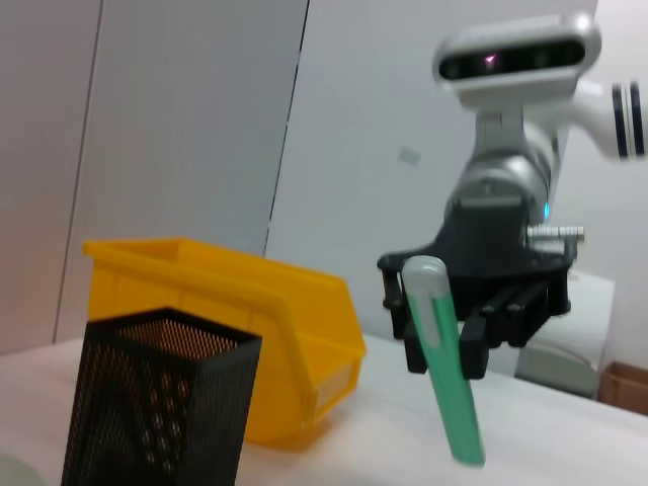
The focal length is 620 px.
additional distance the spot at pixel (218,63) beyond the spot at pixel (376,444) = 24.4 cm
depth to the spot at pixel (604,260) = 278.7 cm
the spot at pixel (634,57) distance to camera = 254.3 cm
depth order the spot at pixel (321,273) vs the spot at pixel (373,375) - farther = the spot at pixel (373,375)
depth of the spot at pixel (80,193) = 61.0 cm
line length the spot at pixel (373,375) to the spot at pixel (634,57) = 238.5 cm
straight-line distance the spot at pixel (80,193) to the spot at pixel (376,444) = 36.8 cm
